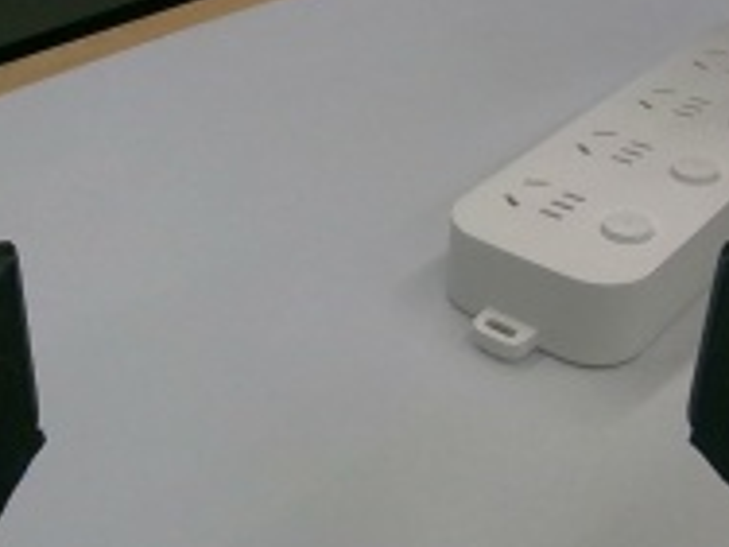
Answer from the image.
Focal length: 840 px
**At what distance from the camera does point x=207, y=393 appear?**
About 260 millimetres.

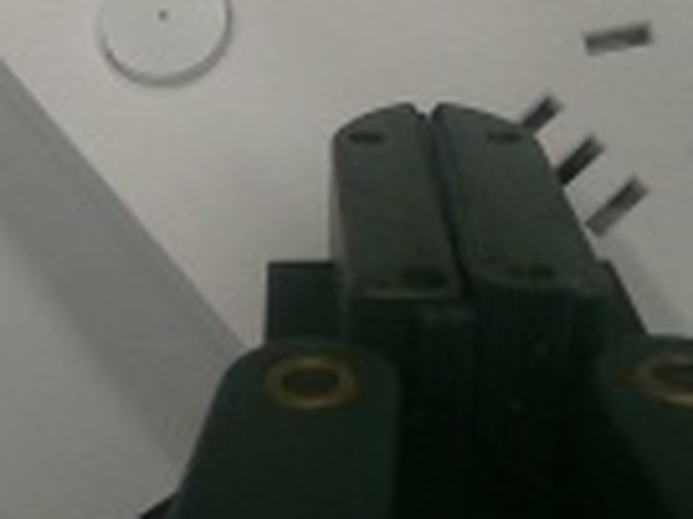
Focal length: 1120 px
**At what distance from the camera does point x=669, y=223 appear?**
About 118 millimetres.

